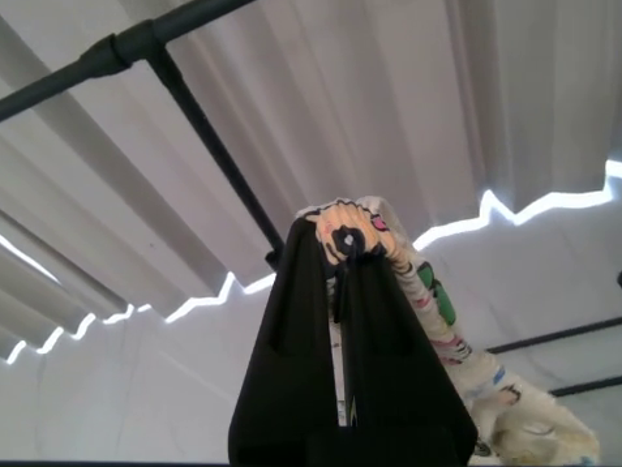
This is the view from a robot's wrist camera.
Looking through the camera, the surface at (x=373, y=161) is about 120 cm away.
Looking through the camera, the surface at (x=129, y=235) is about 131 cm away.
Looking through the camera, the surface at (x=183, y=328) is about 160 cm away.
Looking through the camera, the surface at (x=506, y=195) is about 136 cm away.
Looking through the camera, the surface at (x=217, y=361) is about 148 cm away.
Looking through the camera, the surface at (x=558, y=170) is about 130 cm away.
